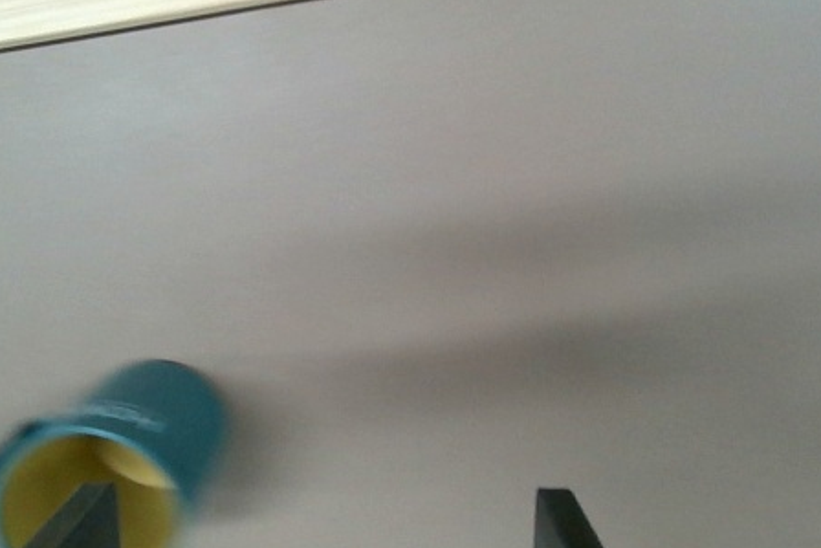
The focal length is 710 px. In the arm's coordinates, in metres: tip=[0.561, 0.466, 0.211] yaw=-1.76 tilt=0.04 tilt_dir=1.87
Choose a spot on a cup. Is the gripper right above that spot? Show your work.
Cup: at (107, 468)
Where the gripper would land: (373, 301)
Gap right in the image ≈ -0.137 m
Gap up in the image ≈ -0.081 m
Image right, in the arm's axes = (cos(yaw), sin(yaw)) = (cos(-1.76), sin(-1.76)) = (-0.188, -0.982)
Image up, in the arm's axes = (-sin(yaw), cos(yaw)) = (0.982, -0.188)
Move = gap right × image right + gap up × image up = -0.137 × (-0.188, -0.982) + (-0.081) × (0.982, -0.188) = (-0.054, 0.150) m
New position = tip + move = (0.561, 0.466) + (-0.054, 0.150) = (0.507, 0.616) m
Length of the move = √((-0.054)² + 0.150²) = 0.159 m
Lined up (within 0.02 m)? 0.159 ≥ 0.02, so no
